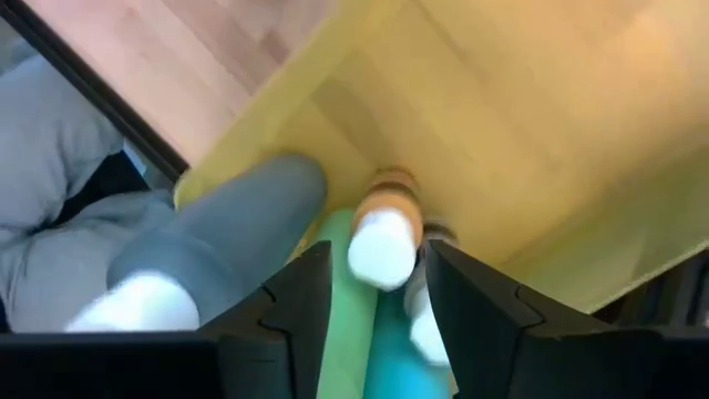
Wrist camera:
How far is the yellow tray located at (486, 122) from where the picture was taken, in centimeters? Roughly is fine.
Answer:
The depth is 22 cm.
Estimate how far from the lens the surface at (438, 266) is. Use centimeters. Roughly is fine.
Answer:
The depth is 10 cm.
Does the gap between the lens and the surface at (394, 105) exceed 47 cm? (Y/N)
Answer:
N.
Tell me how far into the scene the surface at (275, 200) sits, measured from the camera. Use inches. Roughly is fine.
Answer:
7 in.
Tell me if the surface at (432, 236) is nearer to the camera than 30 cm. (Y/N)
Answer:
Y.
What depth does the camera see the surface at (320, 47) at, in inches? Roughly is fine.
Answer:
Roughly 9 in.
